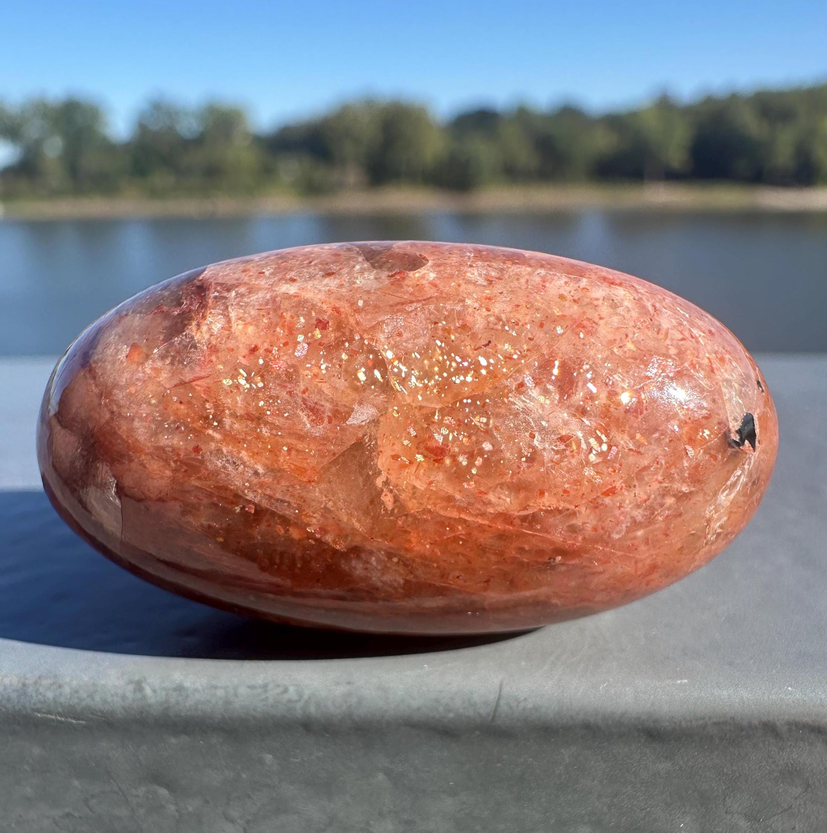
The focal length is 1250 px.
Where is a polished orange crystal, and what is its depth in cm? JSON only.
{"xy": [409, 437], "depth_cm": 10.5}
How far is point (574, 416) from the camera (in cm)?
10.6
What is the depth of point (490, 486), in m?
0.105
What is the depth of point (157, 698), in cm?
10.8
